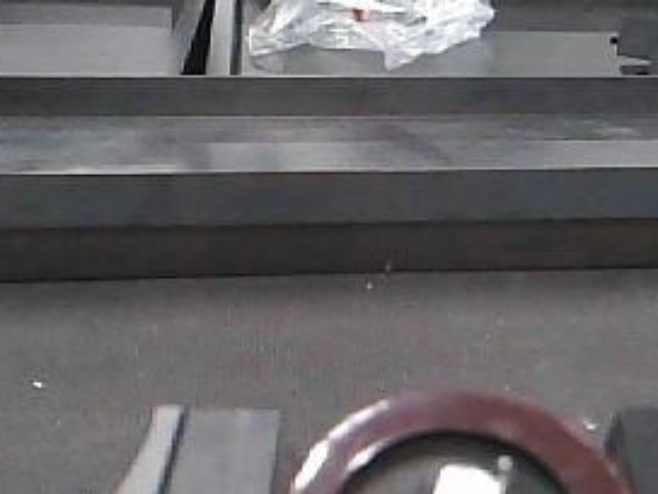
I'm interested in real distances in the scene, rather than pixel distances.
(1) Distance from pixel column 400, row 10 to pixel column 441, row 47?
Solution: 77 millimeters.
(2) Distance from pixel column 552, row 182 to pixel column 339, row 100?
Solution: 293 millimeters.
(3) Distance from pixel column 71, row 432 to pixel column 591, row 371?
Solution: 297 millimeters.
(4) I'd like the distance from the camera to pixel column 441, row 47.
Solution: 1405 millimeters.
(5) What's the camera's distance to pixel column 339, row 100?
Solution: 1042 millimeters.
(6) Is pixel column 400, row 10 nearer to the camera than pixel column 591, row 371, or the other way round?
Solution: Pixel column 591, row 371.
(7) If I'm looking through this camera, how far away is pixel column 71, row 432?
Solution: 669 millimeters.
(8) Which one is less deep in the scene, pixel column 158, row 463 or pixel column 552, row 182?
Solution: Pixel column 158, row 463.
